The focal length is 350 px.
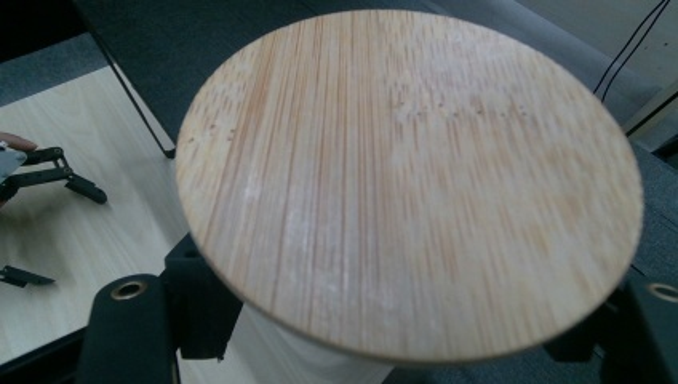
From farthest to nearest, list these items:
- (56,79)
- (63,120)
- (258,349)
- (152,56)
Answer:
1. (56,79)
2. (63,120)
3. (258,349)
4. (152,56)

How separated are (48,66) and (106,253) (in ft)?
4.388

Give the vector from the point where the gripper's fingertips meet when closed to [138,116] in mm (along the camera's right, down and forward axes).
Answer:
(-280, -109, 356)

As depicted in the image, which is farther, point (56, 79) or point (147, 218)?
point (56, 79)

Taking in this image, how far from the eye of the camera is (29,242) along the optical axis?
36.9 cm

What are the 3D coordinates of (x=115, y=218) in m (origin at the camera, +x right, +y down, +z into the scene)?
(-0.251, 0.030, 0.390)

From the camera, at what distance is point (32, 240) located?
0.370 m

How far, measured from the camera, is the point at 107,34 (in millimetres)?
218

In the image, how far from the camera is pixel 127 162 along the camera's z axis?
429 mm

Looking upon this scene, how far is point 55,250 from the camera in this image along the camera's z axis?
1.202 ft

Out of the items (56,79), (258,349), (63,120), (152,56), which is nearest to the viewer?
(152,56)

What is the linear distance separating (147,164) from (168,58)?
0.855 ft

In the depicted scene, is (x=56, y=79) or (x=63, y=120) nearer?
(x=63, y=120)

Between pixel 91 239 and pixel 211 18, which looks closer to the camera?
pixel 211 18

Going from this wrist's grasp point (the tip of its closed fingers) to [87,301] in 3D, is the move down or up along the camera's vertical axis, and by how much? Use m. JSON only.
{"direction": "down", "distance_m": 0.102}

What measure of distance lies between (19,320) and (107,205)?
0.434ft

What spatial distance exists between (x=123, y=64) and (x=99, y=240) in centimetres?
25.0

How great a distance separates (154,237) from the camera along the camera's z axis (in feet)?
1.250

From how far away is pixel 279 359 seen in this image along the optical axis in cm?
32.7

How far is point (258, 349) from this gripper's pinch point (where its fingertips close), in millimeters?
275

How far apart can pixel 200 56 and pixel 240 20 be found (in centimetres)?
4.3

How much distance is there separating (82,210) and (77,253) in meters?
0.053

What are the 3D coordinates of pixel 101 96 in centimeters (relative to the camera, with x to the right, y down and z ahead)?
(-33.1, -13.2, 48.1)

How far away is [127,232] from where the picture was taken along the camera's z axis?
15.01 inches

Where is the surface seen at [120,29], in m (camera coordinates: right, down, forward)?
(-0.140, -0.104, 0.221)

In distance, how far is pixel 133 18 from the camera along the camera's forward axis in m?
0.227
